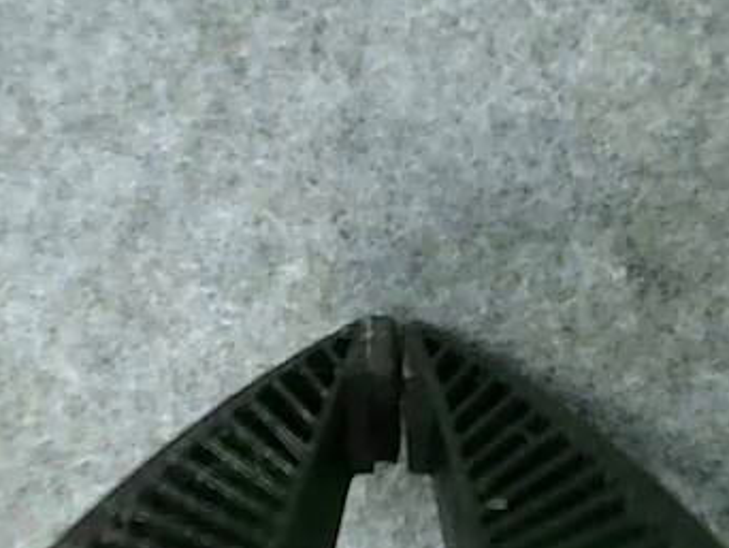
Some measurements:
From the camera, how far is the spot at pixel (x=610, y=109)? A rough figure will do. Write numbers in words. Thirteen centimetres.
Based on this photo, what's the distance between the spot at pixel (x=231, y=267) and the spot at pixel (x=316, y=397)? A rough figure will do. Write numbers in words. Four centimetres.
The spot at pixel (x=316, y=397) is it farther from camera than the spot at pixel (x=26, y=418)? No.
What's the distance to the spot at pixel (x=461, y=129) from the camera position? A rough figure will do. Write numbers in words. Fourteen centimetres.
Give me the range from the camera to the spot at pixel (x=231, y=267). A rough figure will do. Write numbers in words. Fifteen centimetres.
